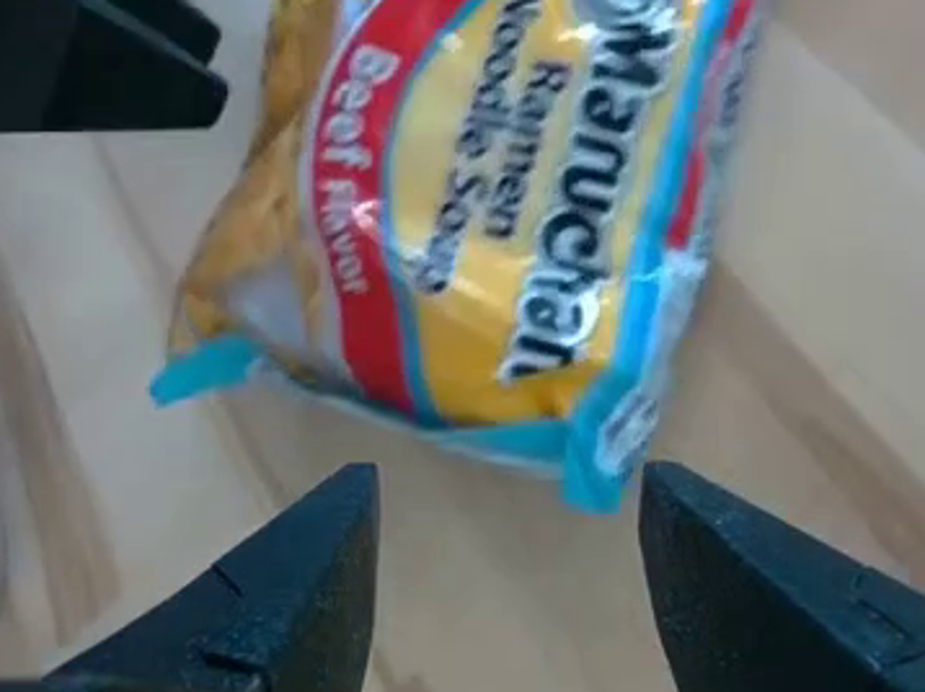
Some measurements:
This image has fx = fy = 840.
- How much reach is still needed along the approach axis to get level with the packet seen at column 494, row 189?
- The packet seen at column 494, row 189 is 7.1 cm ahead.
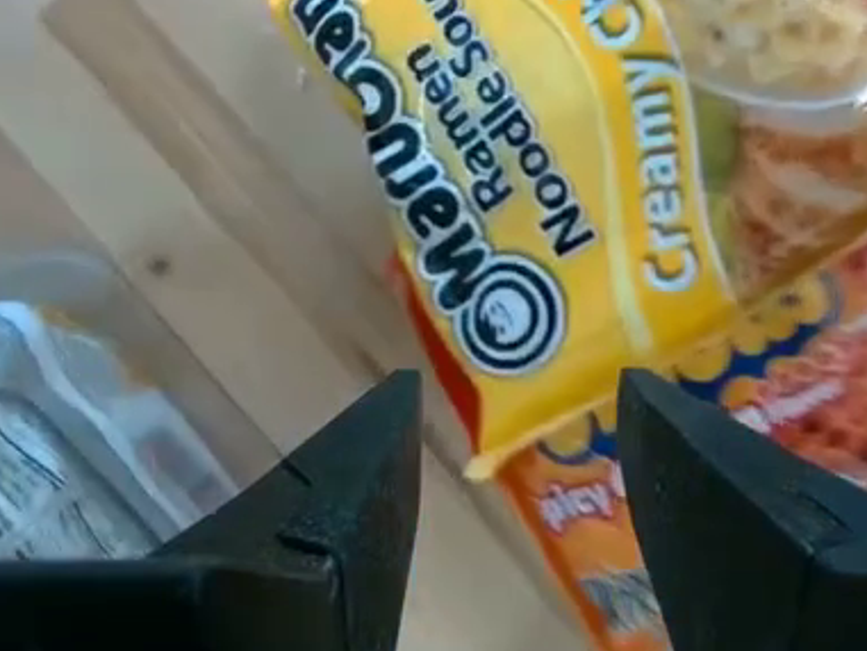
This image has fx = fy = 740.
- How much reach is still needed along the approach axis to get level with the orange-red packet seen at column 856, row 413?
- The orange-red packet seen at column 856, row 413 is 4.1 cm ahead.
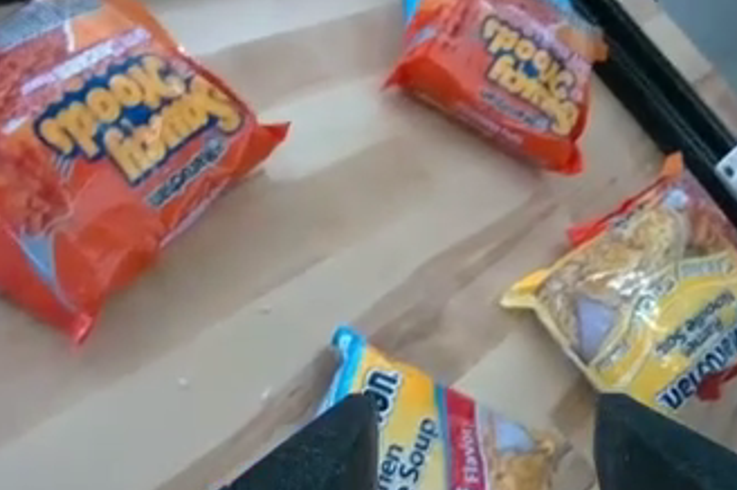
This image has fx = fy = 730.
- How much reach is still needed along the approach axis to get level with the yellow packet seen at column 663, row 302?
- The yellow packet seen at column 663, row 302 is 28.0 cm ahead.
